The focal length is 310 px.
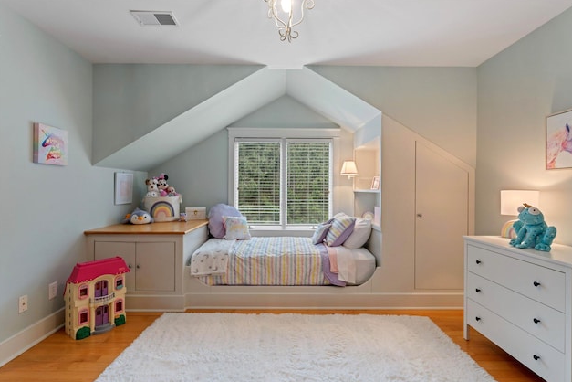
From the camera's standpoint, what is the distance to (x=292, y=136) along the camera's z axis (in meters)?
4.23

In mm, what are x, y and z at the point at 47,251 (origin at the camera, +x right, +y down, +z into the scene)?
(-1909, 486, 2499)

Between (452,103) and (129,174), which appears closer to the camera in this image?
(452,103)

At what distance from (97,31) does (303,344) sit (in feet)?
9.51

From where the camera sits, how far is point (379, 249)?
3179 mm

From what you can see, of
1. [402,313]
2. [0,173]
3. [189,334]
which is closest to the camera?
[0,173]

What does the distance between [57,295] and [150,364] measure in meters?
1.17

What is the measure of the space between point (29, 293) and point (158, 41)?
7.22 ft

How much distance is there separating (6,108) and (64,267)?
52.8 inches

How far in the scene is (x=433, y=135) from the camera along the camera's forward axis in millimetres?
3132

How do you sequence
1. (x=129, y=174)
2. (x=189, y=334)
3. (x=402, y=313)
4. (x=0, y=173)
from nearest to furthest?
(x=0, y=173), (x=189, y=334), (x=402, y=313), (x=129, y=174)

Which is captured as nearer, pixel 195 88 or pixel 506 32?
pixel 506 32

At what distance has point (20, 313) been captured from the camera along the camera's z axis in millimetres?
2243

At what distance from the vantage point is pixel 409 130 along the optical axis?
3122 millimetres

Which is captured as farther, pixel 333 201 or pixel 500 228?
pixel 333 201

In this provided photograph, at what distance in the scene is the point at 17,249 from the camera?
7.27ft

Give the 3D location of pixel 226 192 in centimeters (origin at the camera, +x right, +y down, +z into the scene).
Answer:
(-81, 2, 426)

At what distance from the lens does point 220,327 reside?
2.60 meters

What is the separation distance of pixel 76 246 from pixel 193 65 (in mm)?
2037

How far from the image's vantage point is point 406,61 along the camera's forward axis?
301cm

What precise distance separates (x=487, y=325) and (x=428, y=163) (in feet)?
5.02

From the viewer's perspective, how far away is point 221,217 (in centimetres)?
391

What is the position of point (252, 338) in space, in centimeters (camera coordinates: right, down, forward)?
(-26, 114, 242)
